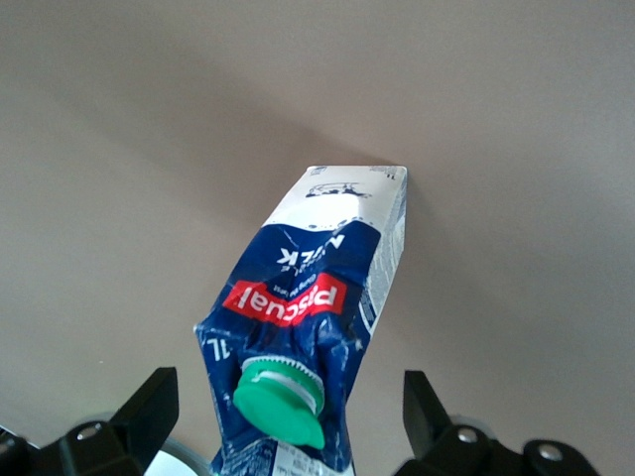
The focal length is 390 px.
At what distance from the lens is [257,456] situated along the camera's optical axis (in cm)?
14.5

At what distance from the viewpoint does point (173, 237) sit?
1.180 ft

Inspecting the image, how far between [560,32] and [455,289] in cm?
18.7

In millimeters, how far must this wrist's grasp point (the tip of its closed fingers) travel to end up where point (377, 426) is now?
301

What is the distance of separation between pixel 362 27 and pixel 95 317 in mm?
422

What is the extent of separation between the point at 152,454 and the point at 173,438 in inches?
19.10

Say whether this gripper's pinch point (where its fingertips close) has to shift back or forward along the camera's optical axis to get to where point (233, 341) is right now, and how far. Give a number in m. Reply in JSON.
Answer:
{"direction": "back", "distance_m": 0.030}

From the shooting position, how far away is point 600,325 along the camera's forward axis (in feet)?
0.97

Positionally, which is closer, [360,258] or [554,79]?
[360,258]

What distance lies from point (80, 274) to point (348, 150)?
33.1 cm

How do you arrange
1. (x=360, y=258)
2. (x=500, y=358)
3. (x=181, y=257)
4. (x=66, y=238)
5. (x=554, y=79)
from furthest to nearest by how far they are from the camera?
(x=66, y=238)
(x=181, y=257)
(x=500, y=358)
(x=554, y=79)
(x=360, y=258)

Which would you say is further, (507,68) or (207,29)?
(207,29)

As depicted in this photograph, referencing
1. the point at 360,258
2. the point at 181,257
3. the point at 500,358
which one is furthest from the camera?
the point at 181,257

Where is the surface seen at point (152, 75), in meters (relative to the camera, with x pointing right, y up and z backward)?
(-0.127, 0.124, -0.289)

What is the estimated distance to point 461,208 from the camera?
11.00 inches

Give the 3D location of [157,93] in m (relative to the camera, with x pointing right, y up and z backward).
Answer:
(-0.126, 0.113, -0.295)

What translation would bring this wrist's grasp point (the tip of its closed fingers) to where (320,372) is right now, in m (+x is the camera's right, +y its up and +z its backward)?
(0.011, 0.016, 0.037)

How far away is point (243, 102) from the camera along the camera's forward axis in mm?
281

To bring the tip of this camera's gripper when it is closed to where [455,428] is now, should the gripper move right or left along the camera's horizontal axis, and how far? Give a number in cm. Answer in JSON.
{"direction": "right", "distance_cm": 4.9}

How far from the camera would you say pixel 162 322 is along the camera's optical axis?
0.42 meters

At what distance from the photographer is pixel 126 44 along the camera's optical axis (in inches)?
11.10

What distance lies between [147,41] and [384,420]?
1.356 ft

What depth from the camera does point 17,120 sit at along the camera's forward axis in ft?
1.11

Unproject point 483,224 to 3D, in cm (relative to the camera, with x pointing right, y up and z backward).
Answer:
(12.0, 1.1, -28.1)

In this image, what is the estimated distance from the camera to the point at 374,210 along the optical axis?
0.20 meters

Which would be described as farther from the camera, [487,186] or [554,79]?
[487,186]

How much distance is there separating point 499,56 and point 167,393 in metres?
0.25
